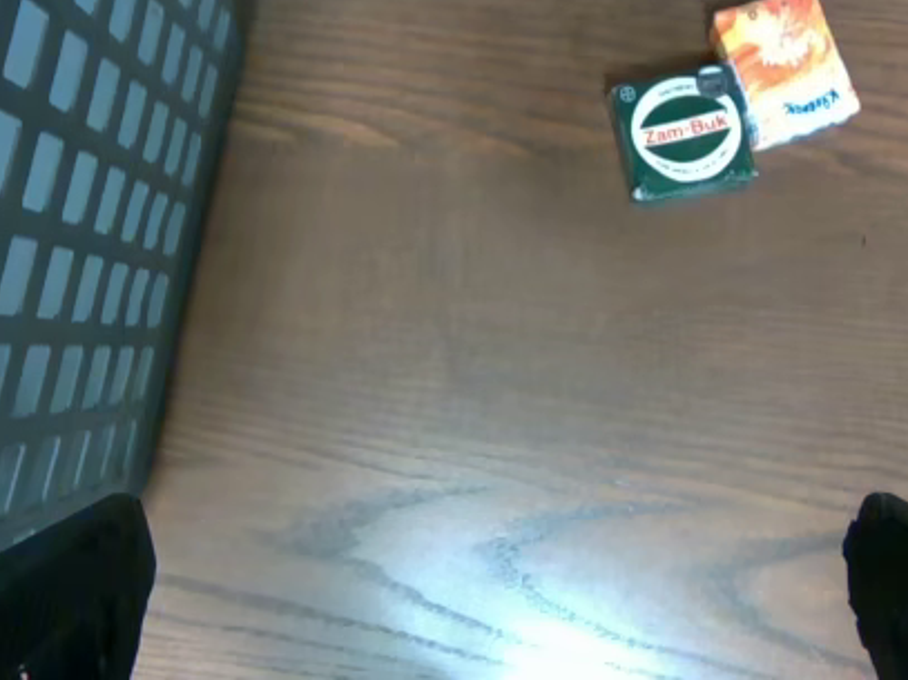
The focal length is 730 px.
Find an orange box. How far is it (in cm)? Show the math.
Position in the image: (781, 65)
Edge pixels: (758, 2), (809, 132)
Size in pixels = √((809 - 758)² + (132 - 2)²) = 140 px
Real size ≈ 7.4 cm
Distance from the camera = focal length × real size / size in pixels = 730 × 7.4 / 140 = 38.6 cm
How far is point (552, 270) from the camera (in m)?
0.396
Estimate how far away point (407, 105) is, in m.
0.413
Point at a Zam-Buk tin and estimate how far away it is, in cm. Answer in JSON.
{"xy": [688, 137], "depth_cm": 37.4}
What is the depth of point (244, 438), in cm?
39.7
